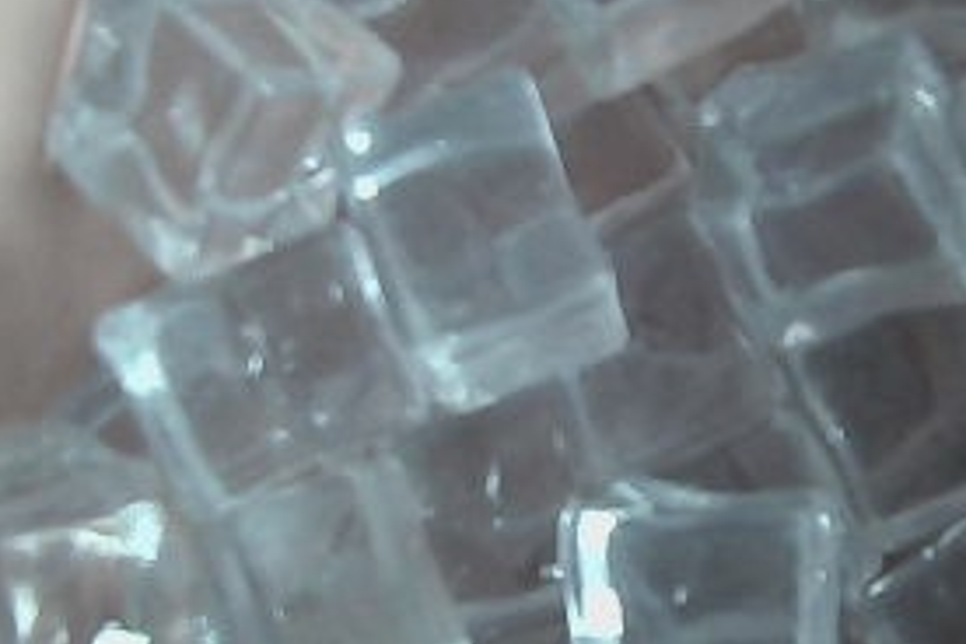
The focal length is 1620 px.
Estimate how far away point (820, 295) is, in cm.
15.8
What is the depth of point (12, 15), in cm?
13.8
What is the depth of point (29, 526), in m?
0.15
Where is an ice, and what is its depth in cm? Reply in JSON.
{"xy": [218, 78], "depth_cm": 14.4}
